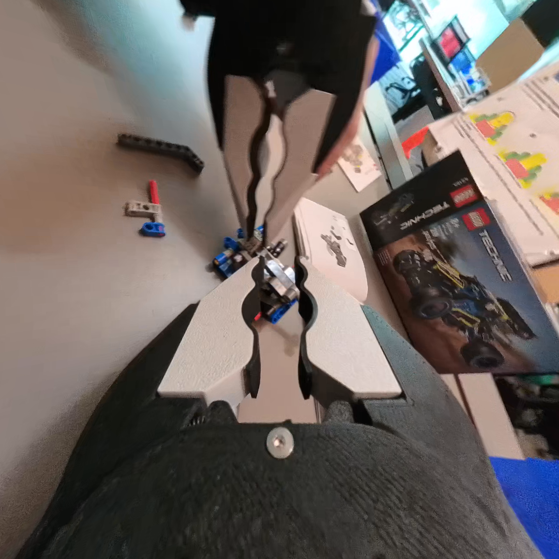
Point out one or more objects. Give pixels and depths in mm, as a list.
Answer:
- bent black beam (160, 150): 199 mm
- kit box (454, 263): 283 mm

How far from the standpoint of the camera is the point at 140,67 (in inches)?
8.68

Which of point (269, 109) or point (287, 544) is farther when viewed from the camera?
point (269, 109)

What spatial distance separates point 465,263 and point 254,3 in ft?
1.00

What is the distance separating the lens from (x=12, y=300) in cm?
12.3

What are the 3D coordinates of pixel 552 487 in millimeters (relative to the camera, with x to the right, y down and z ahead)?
(289, 220, 248)

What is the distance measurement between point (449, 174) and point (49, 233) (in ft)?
1.24

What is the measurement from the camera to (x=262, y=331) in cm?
20.5

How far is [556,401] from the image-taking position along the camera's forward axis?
1.28 meters

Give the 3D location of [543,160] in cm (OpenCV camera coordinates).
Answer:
(37.3, -16.8, 33.2)

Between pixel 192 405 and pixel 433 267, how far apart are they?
1.079 feet

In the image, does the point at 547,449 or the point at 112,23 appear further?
the point at 547,449

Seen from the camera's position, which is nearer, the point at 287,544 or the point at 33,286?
the point at 287,544

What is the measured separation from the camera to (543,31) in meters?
1.22

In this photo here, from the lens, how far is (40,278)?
0.13 meters

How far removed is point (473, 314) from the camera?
0.28m

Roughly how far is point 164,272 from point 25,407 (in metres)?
0.10

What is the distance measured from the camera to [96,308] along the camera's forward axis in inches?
5.63
